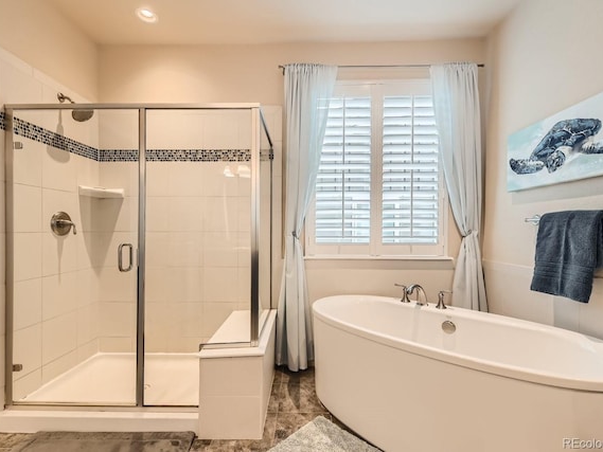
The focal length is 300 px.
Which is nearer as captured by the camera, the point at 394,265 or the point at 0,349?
the point at 0,349

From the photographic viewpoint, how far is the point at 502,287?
223 cm

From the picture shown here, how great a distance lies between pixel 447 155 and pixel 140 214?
7.64 feet

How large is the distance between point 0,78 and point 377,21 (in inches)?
97.6

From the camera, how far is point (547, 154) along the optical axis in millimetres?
1803

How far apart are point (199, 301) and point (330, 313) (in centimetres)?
96

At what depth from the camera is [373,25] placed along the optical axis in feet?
7.53

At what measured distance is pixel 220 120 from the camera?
6.40 feet

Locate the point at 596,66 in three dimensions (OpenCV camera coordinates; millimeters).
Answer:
(1493, -813, 1559)

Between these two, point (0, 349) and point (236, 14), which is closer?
point (0, 349)

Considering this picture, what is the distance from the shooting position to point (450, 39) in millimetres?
2475

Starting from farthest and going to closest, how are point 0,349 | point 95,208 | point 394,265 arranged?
1. point 394,265
2. point 95,208
3. point 0,349

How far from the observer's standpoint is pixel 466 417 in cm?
127

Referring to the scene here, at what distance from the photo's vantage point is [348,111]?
251cm

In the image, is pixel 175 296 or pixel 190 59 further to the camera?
pixel 190 59

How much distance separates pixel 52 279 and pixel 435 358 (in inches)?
93.3

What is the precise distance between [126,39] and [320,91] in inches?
66.0

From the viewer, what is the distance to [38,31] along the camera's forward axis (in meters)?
1.91

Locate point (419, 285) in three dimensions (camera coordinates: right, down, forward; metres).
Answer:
(0.89, 0.45, 2.29)

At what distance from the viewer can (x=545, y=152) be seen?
5.97 feet

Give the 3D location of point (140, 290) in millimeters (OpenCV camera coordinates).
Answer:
(-1054, 422, 1898)

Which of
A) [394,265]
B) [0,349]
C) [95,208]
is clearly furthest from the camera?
[394,265]

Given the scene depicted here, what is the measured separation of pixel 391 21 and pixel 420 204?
1.42 m
